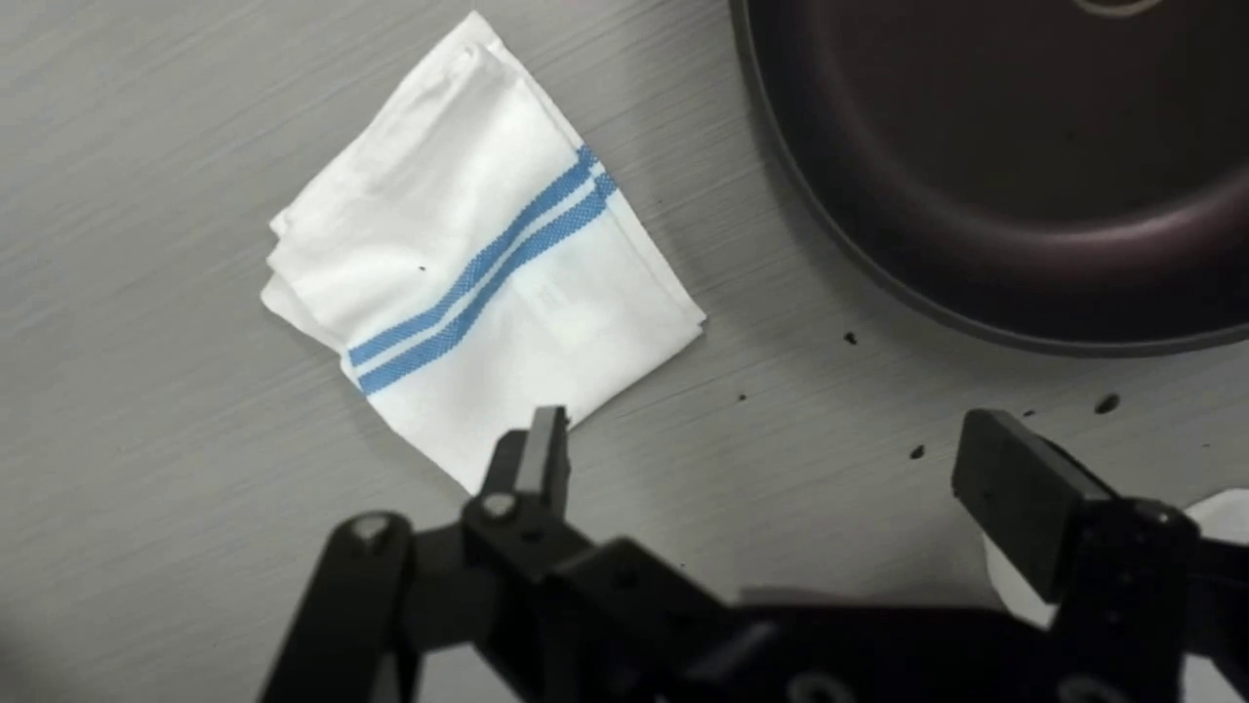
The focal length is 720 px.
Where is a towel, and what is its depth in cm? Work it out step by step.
Pixel: (470, 267)
Edges: (355, 139), (586, 416)
Size in the image = sqrt((586 - 355)^2 + (416 - 139)^2) = 361 px
Physical size: about 16.2 cm
Distance from the camera = focal length * physical size / size in the image = 720 * 16.2 / 361 = 32.3 cm
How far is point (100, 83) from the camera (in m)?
0.305
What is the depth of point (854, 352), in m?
0.343
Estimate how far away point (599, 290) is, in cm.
31.8
